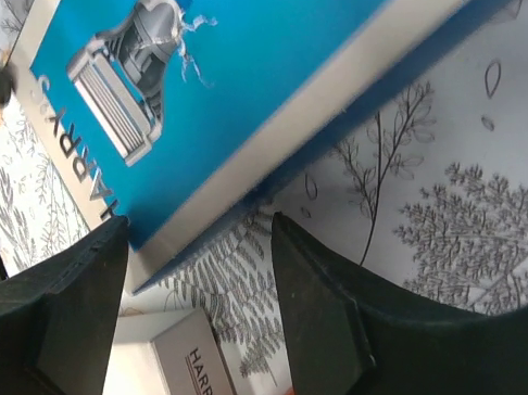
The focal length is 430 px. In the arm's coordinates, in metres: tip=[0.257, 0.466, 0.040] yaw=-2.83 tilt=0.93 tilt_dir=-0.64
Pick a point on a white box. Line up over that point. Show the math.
White box: at (167, 380)
Where the gripper would land: (199, 225)
Gap right in the image ≈ -0.008 m
Gap up in the image ≈ -0.058 m
Image right, in the arm's axes = (cos(yaw), sin(yaw)) = (cos(-2.83), sin(-2.83)) = (-0.952, -0.307)
Image up, in the arm's axes = (-sin(yaw), cos(yaw)) = (0.307, -0.952)
Move = gap right × image right + gap up × image up = -0.008 × (-0.952, -0.307) + (-0.058) × (0.307, -0.952) = (-0.010, 0.058) m
Target = tip + move = (0.257, 0.466) + (-0.010, 0.058) = (0.247, 0.524) m
Length of the move = √((-0.010)² + 0.058²) = 0.059 m
Lined up before moving (within 0.02 m)? 0.059 ≥ 0.02, so no
